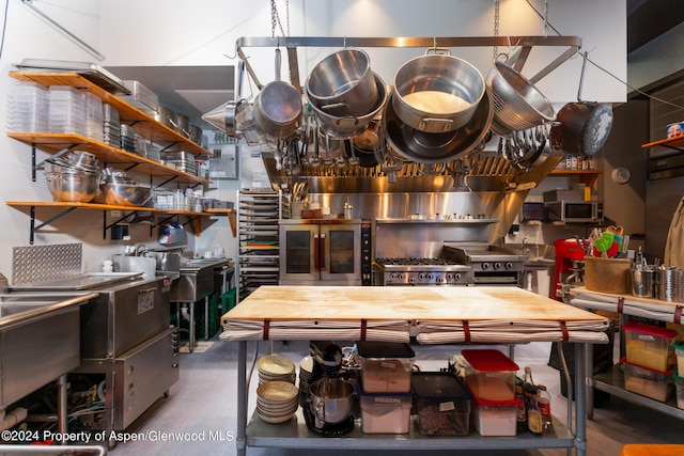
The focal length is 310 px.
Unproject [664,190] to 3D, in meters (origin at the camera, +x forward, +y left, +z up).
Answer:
(4.07, -4.21, 0.49)

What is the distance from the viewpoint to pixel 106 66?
120 inches

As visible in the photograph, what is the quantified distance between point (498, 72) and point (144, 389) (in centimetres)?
295

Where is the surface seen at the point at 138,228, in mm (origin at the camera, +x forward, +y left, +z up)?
(3504, 2288, 0)

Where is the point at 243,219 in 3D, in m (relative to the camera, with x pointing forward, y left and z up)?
(3.96, 1.26, 0.11)

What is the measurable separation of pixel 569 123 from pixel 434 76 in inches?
36.1

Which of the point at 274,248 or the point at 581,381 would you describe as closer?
the point at 581,381

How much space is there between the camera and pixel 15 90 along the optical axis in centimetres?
206

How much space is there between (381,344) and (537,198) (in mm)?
4335

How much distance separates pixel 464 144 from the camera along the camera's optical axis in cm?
175

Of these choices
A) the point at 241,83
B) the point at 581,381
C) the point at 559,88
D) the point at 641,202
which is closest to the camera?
the point at 581,381

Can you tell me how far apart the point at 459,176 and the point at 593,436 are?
195cm

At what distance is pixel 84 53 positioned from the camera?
2.83m

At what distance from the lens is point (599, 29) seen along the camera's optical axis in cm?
315

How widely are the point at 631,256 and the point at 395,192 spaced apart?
2859 millimetres

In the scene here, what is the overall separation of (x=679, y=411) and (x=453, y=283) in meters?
2.06

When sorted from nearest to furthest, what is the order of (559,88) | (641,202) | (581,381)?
(581,381), (559,88), (641,202)

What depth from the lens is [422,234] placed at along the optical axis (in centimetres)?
461

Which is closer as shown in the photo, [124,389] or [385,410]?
[385,410]

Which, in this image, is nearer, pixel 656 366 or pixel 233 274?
pixel 656 366

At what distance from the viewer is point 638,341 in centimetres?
199

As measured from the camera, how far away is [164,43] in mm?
3074

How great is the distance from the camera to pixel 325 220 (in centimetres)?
392
